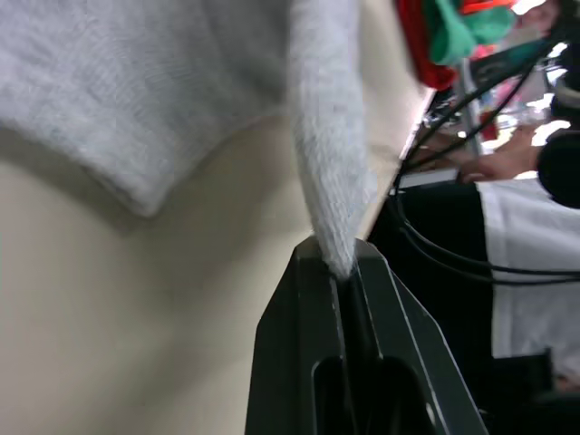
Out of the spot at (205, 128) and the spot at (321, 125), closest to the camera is the spot at (321, 125).
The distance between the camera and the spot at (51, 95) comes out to 2.9 inches.
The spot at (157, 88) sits 3.8 inches from the camera.
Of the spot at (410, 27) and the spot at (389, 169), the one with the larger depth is the spot at (410, 27).
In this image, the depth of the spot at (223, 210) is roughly 4.5 inches.
